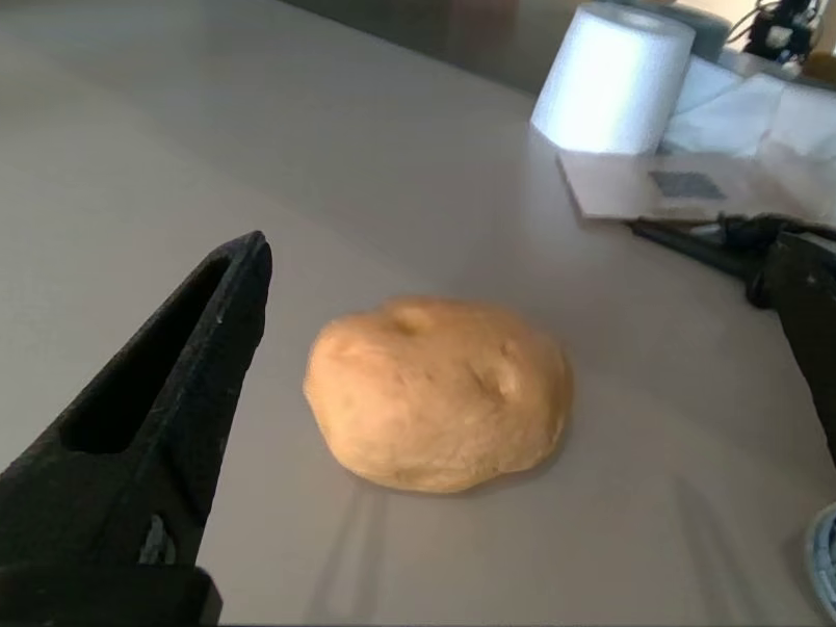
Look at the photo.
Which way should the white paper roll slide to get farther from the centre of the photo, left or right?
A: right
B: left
A: right

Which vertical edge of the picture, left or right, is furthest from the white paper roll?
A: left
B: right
A: left

